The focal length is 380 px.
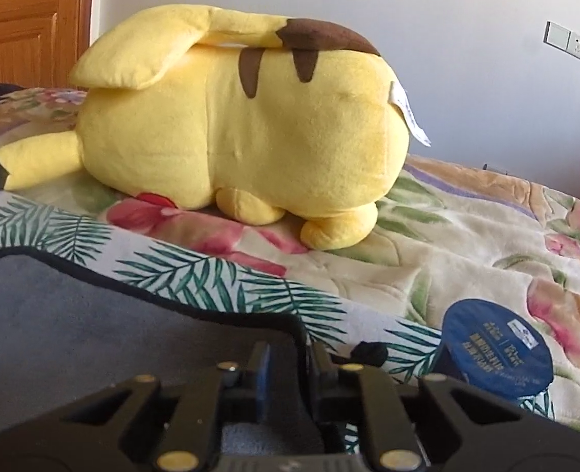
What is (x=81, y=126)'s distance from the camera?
0.367 m

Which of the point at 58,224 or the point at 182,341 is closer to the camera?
the point at 182,341

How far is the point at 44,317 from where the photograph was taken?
7.95 inches

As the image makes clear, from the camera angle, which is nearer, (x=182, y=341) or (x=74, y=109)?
(x=182, y=341)

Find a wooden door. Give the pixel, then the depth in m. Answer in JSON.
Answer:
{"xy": [23, 2], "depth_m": 0.972}

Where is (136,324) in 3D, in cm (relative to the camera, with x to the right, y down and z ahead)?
(-9.5, 5.3, 21.5)

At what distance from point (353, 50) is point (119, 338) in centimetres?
32.4

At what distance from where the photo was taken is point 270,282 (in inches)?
10.98

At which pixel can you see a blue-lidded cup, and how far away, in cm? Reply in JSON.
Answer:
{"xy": [497, 351], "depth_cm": 15.9}

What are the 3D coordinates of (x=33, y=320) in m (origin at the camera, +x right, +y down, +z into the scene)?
(-0.164, 0.050, 0.197)

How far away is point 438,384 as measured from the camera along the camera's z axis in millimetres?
79

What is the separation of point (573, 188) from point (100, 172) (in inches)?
57.92

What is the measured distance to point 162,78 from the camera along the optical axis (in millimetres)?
345

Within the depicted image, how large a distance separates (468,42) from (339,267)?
3.676ft

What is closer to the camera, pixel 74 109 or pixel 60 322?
pixel 60 322

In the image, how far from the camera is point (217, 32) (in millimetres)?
347

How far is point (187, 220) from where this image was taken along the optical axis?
0.362 meters

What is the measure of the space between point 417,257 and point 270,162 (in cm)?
17.3

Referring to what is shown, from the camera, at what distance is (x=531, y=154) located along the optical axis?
3.728 feet

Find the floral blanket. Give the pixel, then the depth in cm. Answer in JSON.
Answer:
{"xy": [545, 253], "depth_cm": 42.1}
